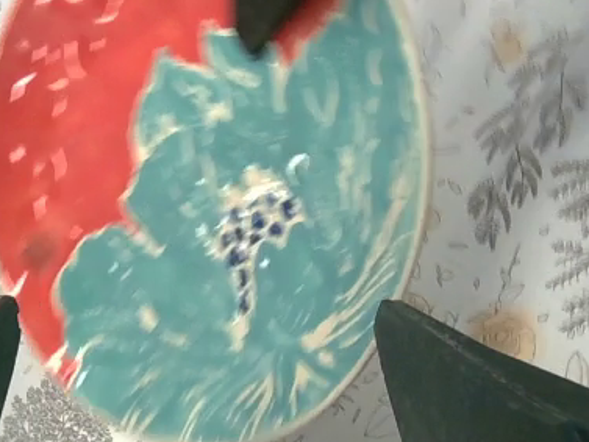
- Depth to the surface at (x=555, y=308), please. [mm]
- I'd estimate 274 mm.
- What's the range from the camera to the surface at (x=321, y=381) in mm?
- Approximately 196 mm.
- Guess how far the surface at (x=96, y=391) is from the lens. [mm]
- Close to 249 mm.
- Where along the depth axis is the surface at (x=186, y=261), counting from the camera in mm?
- Close to 239 mm.
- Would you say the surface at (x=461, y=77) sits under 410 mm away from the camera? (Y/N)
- Y.
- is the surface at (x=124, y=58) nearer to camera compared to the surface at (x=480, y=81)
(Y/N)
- Y.
